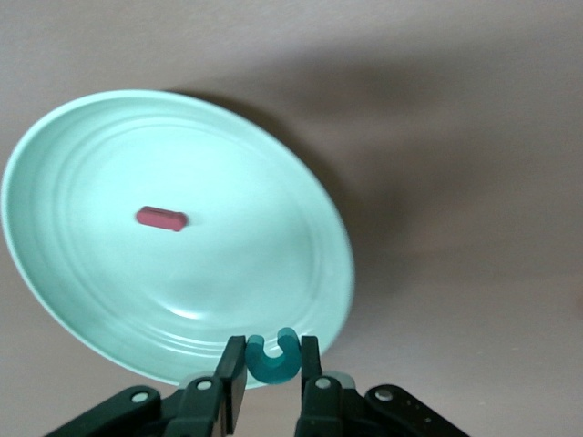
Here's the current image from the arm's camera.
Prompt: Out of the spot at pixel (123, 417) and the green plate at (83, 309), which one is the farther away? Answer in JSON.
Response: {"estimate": "green plate at (83, 309)"}

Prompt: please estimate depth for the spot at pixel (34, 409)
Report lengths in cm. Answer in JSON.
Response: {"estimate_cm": 33.1}

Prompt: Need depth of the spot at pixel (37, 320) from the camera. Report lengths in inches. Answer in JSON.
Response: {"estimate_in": 10.6}

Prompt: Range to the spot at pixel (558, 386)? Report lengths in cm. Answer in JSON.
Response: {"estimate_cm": 23.8}

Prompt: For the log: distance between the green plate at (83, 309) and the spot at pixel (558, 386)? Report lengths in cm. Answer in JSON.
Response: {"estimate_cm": 32.3}

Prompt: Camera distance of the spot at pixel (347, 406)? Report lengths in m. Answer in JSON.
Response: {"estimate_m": 0.111}

